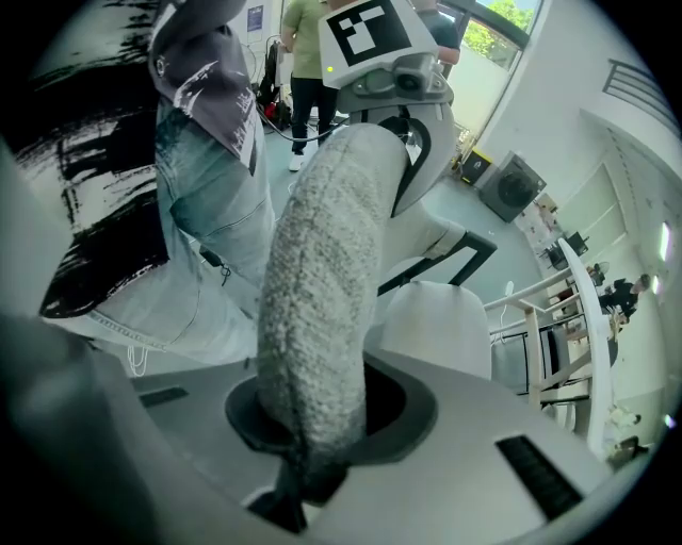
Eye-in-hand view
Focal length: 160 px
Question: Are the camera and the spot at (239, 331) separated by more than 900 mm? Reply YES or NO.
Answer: NO

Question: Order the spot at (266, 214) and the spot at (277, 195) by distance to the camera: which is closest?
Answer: The spot at (266, 214)

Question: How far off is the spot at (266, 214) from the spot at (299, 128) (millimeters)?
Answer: 1446 mm

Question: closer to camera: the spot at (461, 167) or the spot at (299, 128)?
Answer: The spot at (299, 128)

